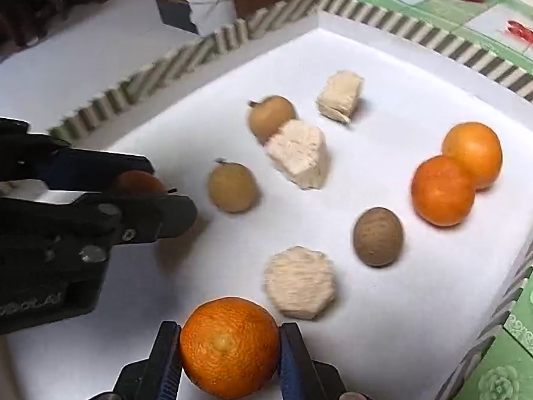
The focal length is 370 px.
Input: If the orange near 231,338 is pushed straight away from the brown ball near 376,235, which way does the orange near 231,338 slide in the image, left or right?
1: left
2: right
Output: 1
Input: After turning the printed photo 180 degrees, which side of the brown ball is the tan fruit near 267,114 on, right or left?
1: right
2: left
Output: 1
Input: In the OpenGL convention, where the camera looks down the negative z axis, which object has a z value nearer to zero, the orange near 231,338 or the tan fruit near 267,114?
1: the tan fruit
2: the orange
Output: 2
Input: Ranking the objects by how close they appear to the image's bottom edge, closest first, does the tan fruit near 267,114 rank above the brown ball?
1: yes
2: no
Output: 2
